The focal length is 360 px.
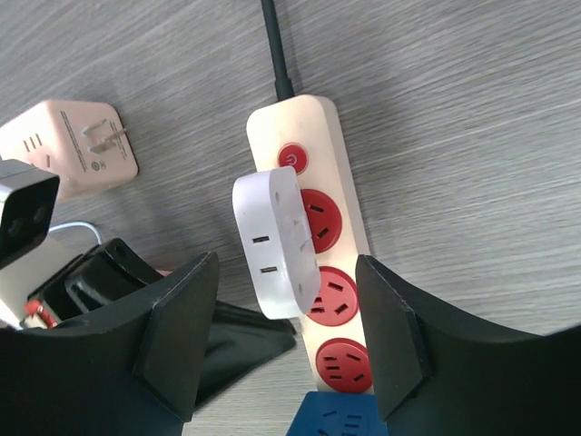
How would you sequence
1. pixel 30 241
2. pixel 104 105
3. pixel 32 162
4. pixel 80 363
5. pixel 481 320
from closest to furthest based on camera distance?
1. pixel 80 363
2. pixel 481 320
3. pixel 30 241
4. pixel 32 162
5. pixel 104 105

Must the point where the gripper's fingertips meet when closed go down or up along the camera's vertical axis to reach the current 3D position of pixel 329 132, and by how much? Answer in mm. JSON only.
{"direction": "up", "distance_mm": 61}

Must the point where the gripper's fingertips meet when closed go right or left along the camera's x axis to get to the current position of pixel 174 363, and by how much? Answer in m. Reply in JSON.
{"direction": "left", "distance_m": 0.029}

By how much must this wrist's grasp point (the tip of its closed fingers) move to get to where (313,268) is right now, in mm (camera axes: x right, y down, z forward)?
(13, 7, 23)

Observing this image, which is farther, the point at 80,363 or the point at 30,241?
the point at 30,241

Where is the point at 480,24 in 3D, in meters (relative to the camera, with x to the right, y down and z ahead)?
(0.093, -0.095, 0.172)

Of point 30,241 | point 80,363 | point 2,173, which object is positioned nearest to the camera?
point 80,363

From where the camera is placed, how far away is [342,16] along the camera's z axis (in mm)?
193

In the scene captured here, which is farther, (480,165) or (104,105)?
(104,105)

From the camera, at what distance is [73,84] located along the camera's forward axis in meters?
0.27

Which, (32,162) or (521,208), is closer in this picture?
(521,208)

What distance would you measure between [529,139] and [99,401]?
20.5 centimetres

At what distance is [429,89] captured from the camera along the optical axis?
18.7 cm

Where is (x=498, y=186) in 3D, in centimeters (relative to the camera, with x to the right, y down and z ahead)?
(10.9, -1.6, 18.6)

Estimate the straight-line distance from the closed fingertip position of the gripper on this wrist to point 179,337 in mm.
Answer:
61

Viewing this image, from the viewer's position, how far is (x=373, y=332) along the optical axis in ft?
0.38

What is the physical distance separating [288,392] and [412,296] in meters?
0.21

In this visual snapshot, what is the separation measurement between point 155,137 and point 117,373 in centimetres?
21.7

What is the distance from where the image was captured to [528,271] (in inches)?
7.54

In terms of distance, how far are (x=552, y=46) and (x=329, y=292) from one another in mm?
162

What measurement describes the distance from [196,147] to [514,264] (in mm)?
207

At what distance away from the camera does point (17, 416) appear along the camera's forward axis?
0.151 ft

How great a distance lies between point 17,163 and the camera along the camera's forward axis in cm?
17.3

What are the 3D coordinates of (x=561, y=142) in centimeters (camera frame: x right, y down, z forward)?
(13.2, -3.7, 17.3)

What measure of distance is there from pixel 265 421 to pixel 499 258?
0.701 ft

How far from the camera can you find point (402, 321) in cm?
8.4

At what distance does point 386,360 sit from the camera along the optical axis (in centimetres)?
9.8
